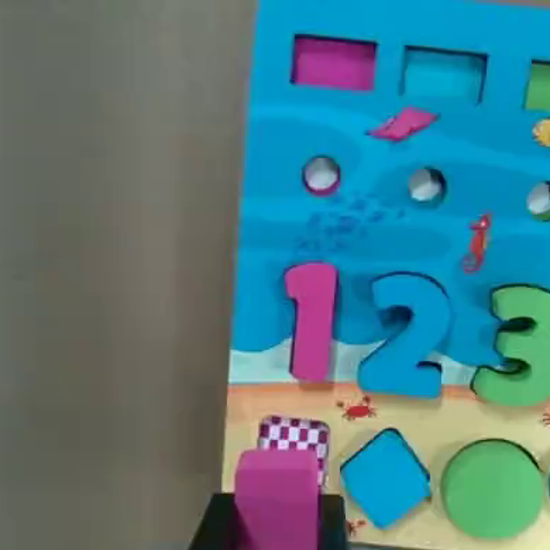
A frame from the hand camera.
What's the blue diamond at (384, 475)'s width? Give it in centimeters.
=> Best guess: 2.6 cm.
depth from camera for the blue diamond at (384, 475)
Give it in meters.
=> Around 0.177 m.
